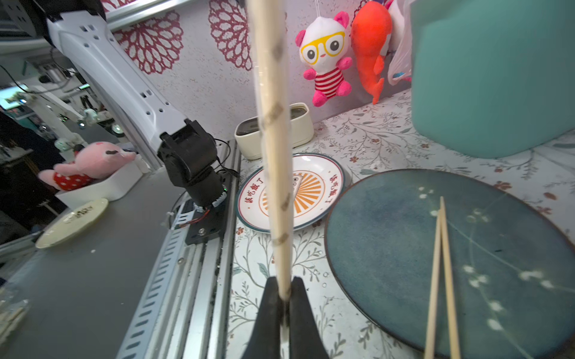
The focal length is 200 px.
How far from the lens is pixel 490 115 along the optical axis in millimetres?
275

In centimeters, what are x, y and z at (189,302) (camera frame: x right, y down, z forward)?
(-12.7, 15.6, 26.6)

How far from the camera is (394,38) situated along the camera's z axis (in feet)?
1.694

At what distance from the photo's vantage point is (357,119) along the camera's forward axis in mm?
540

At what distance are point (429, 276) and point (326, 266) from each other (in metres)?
0.106

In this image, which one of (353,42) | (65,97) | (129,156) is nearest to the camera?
(353,42)

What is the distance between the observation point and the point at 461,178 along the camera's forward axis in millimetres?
262

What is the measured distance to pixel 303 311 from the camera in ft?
0.238

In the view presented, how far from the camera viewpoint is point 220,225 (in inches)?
13.74

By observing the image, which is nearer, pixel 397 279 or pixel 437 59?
pixel 397 279

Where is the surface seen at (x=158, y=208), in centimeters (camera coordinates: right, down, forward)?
(-29.8, 7.1, 47.2)

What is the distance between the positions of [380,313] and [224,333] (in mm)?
172

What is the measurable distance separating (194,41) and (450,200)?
2.150 ft

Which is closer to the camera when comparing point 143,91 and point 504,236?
point 504,236

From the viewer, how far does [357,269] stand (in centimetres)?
22.0

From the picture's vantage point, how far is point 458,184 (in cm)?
26.0

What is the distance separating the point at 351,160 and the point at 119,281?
1.491ft
